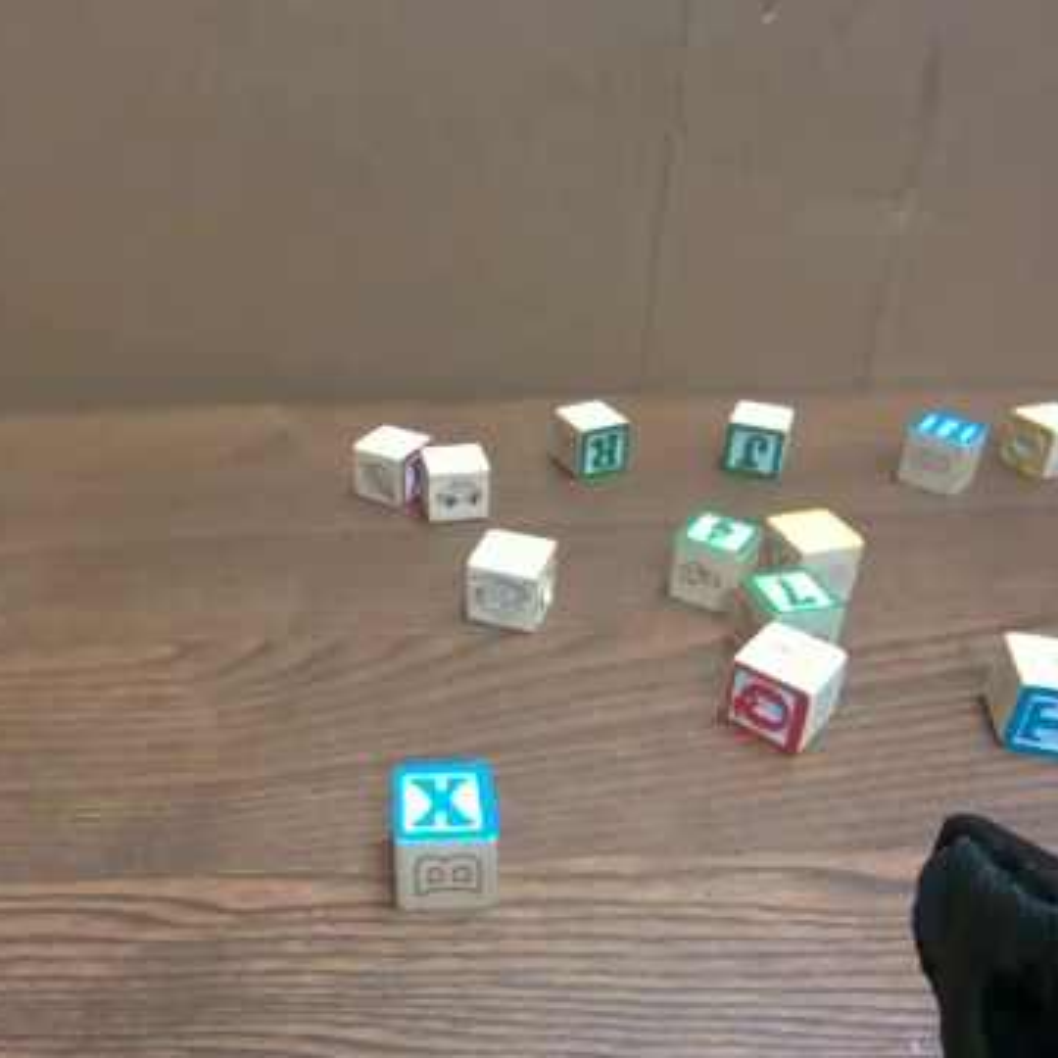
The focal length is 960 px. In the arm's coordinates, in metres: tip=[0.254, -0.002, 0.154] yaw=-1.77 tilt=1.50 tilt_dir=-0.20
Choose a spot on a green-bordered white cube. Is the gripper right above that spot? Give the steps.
Green-bordered white cube: pixel (715, 542)
Where the gripper would land: below the image
Offset right in the image: about 0.128 m
Offset up in the image: about 0.277 m
Image right, in the arm's axes = (cos(yaw), sin(yaw)) = (cos(-1.77), sin(-1.77)) = (-0.198, -0.980)
Image up, in the arm's axes = (-sin(yaw), cos(yaw)) = (0.980, -0.198)
Move = offset right * image right + offset up * image up = 0.128 * (-0.198, -0.980) + 0.277 * (0.980, -0.198) = (0.246, -0.180) m
Goal = tip + move = (0.254, -0.002) + (0.246, -0.180) = (0.500, -0.182) m
Distance to move = sqrt(0.246^2 + (-0.180)^2) = 0.305 m
Lined up (within 0.02 m)? 0.305 >= 0.02, so no
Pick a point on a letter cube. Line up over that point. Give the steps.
Letter cube: pixel (442, 792)
Where the gripper would land: below the image
Offset right in the image: about 0.010 m
Offset up in the image: about 0.139 m
Image right, in the arm's axes = (cos(yaw), sin(yaw)) = (cos(-1.77), sin(-1.77)) = (-0.198, -0.980)
Image up, in the arm's axes = (-sin(yaw), cos(yaw)) = (0.980, -0.198)
Move = offset right * image right + offset up * image up = 0.010 * (-0.198, -0.980) + 0.139 * (0.980, -0.198) = (0.134, -0.037) m
Goal = tip + move = (0.254, -0.002) + (0.134, -0.037) = (0.388, -0.039) m
Distance to move = sqrt(0.134^2 + (-0.037)^2) = 0.139 m
Lined up to begin with (within 0.02 m)? 0.139 >= 0.02, so no
